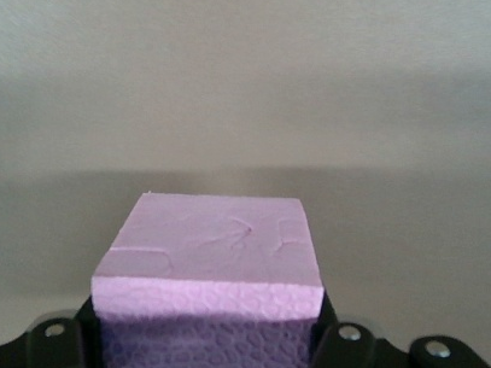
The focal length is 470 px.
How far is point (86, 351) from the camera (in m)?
0.12
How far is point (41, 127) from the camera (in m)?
0.26
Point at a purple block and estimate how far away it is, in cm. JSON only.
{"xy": [209, 288], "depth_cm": 11.7}
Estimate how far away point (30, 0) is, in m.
0.24
